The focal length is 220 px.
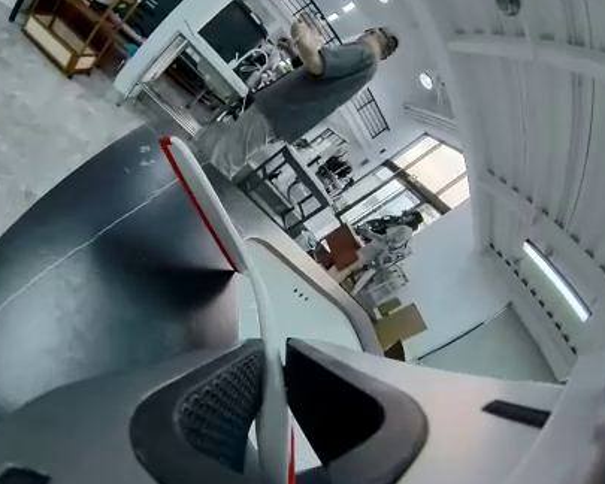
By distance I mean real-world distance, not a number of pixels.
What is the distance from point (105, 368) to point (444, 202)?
249.29 inches

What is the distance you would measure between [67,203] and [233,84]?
1.825 m

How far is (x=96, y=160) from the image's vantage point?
0.142 meters

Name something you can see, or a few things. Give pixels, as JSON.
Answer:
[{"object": "blade", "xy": [205, 209]}, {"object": "white handle", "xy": [265, 333]}]

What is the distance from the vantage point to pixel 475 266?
3992 mm

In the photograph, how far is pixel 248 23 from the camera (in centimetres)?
150.8

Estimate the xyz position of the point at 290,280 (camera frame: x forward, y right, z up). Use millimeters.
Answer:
(425, -22, -72)

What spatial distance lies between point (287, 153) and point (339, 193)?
5404mm

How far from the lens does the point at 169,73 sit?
1605 millimetres

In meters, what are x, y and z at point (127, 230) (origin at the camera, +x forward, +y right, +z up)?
(0.146, -0.137, 0.007)

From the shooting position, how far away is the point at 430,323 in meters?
4.022

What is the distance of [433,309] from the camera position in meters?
4.099

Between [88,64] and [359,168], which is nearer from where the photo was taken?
[88,64]

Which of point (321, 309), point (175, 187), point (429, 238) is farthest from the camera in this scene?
point (429, 238)

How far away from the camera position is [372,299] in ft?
15.199

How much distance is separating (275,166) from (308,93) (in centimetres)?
117.5

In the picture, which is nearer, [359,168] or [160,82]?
[160,82]

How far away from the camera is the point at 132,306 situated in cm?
12.1
